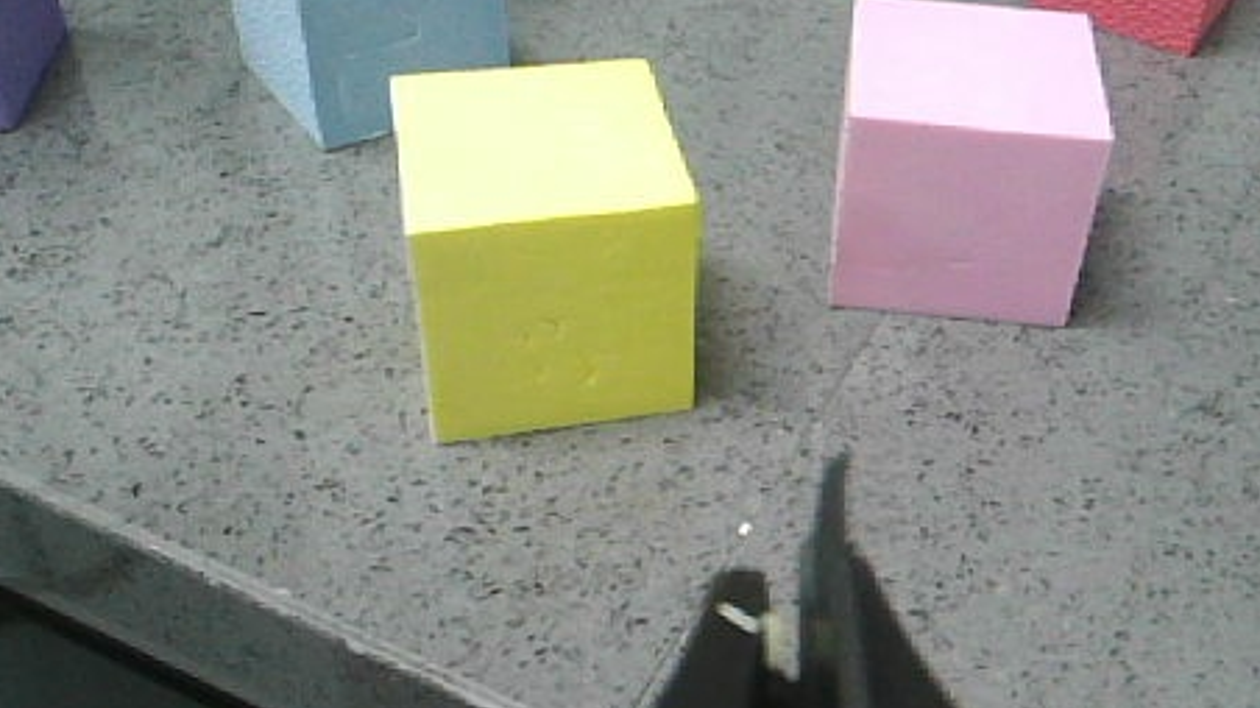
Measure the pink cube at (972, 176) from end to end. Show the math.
True span ≈ 8.2 cm
Edge pixels: (959, 317), (989, 6)
Span in pixels = sqrt((989 - 959)^2 + (317 - 6)^2) = 312 px
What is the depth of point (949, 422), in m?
0.330
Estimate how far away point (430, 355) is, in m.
0.295
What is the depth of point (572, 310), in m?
0.297
